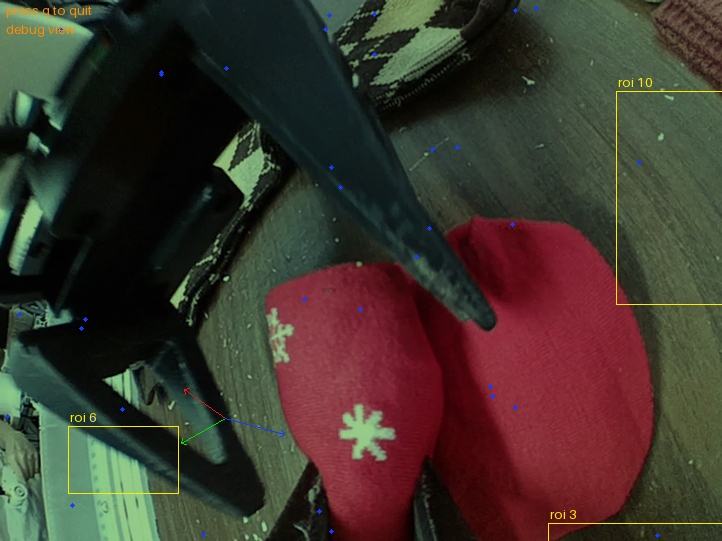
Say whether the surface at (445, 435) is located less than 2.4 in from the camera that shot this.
no
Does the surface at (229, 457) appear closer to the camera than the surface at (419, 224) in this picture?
no
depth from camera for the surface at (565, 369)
2.9 in
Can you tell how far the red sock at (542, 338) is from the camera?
3.1 in
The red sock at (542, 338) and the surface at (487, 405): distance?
0.8 in
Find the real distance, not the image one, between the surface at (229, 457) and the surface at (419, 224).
3.3 in
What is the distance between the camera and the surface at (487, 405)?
3.2 in
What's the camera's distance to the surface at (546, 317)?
3.1 in
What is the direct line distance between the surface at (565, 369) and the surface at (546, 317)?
0.5 in
